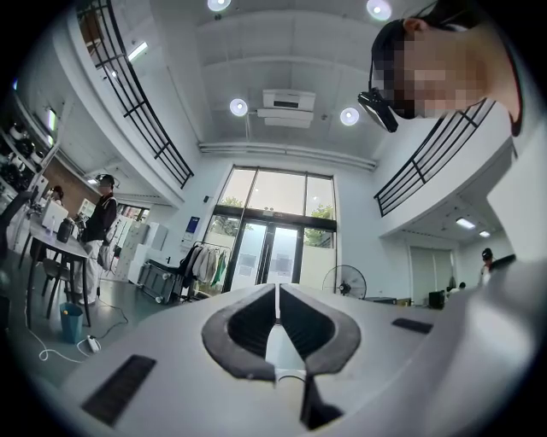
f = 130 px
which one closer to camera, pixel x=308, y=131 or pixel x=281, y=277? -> pixel x=281, y=277
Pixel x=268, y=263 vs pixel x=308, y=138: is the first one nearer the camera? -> yes
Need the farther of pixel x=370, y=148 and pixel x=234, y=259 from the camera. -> pixel x=370, y=148
